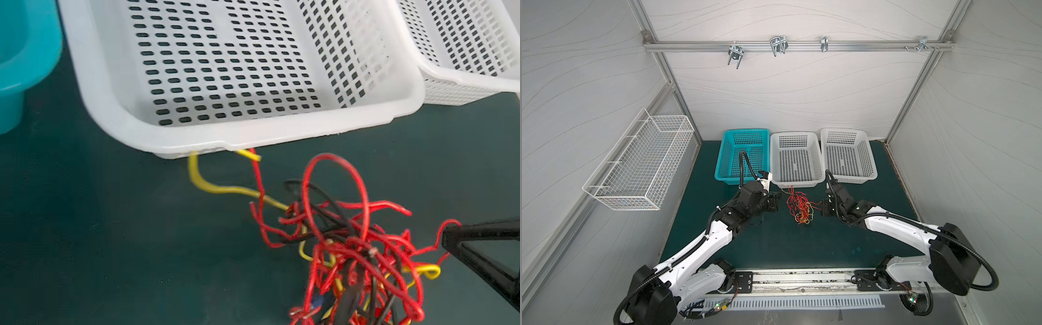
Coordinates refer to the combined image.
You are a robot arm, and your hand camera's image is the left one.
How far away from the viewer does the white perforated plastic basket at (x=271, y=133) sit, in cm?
That's 20.4cm.

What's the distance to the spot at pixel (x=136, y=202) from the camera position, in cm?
Depth: 26.9cm.

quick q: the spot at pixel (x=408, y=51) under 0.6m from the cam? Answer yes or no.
Yes.

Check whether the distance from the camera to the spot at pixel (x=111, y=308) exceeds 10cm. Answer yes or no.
Yes.

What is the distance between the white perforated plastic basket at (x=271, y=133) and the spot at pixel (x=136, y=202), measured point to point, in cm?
12.6cm or so.

